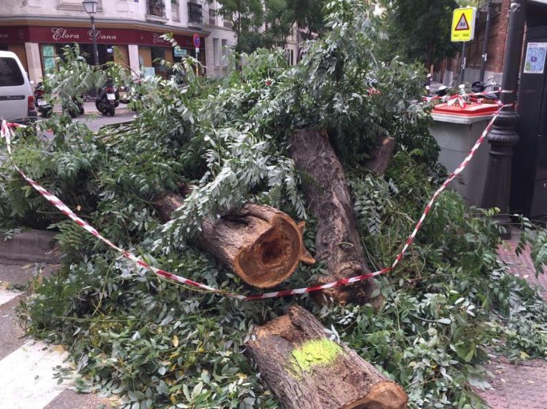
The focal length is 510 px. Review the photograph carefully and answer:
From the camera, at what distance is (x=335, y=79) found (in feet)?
13.9

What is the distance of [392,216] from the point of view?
4236 millimetres

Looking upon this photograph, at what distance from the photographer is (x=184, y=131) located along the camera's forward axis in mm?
4762

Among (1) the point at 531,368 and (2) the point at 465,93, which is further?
(2) the point at 465,93

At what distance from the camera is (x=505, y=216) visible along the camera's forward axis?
579 cm

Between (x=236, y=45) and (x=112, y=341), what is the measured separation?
29.5 m

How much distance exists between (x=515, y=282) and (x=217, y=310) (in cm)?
243

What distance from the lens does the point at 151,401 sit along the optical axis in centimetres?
292

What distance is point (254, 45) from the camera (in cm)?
3174

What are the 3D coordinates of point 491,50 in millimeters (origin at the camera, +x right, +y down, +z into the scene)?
(13284, -9393, 30952)

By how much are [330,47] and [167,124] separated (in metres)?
1.70

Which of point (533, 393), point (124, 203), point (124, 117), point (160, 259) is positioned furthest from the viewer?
point (124, 117)

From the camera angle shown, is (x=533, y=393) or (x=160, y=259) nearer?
(x=533, y=393)

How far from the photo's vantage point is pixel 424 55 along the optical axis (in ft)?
77.0

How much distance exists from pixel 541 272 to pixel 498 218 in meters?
2.09

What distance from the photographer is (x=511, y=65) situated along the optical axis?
539 centimetres

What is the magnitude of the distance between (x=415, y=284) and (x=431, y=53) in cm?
2232

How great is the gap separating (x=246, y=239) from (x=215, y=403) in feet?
3.40

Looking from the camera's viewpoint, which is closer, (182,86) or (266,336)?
(266,336)

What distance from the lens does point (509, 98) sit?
5472mm

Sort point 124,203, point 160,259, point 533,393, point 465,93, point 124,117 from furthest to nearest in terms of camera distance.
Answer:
1. point 124,117
2. point 465,93
3. point 124,203
4. point 160,259
5. point 533,393

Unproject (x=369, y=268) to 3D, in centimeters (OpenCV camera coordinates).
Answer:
(73, 49, 387)

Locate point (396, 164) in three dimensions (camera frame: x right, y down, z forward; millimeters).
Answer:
(1227, -396, 5037)
